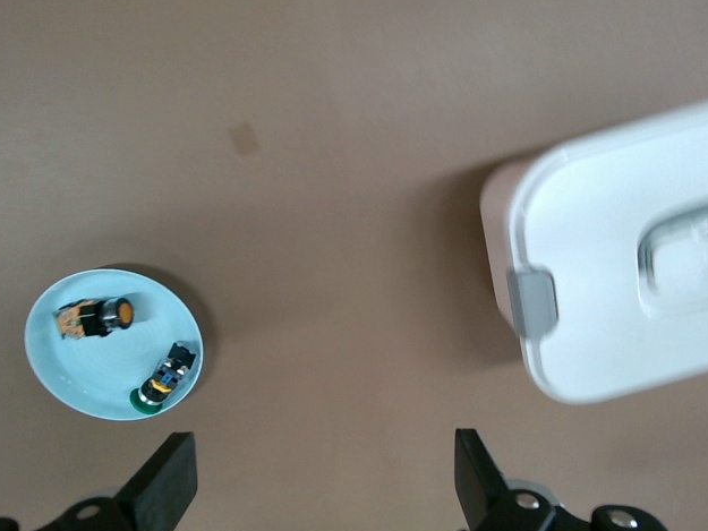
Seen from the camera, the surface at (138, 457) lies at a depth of 55.2 centimeters.
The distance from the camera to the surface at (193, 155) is 45.4 centimeters.
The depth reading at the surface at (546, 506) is 10.1 centimeters.
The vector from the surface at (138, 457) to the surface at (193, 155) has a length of 38.8 centimeters.
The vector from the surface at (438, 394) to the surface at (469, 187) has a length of 26.4 centimeters.
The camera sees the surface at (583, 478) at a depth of 62.3 centimeters.
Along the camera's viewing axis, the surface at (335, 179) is 47.3 centimeters out.
